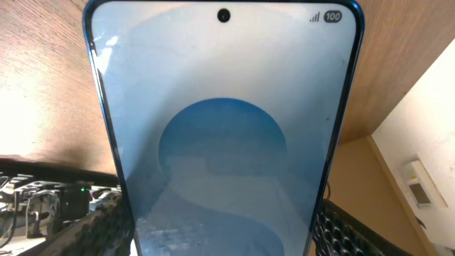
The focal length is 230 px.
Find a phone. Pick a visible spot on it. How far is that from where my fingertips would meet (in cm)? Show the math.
Where the fingertips would meet: at (225, 210), depth: about 9.5 cm
Phone: at (223, 74), depth: about 7.0 cm
Ahead = object depth - fingertip depth = 7.0 - 9.5 = -2.5 cm
Right of the fingertips: about 0.0 cm
Down from the fingertips: about -5.0 cm
Total distance = sqrt(ahead^2 + right^2 + down^2) = sqrt((-2.5)^2 + 0.0^2 + (-5.0)^2) = 5.6 cm
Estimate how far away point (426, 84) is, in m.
0.46
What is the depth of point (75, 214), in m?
0.49
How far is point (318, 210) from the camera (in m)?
0.09
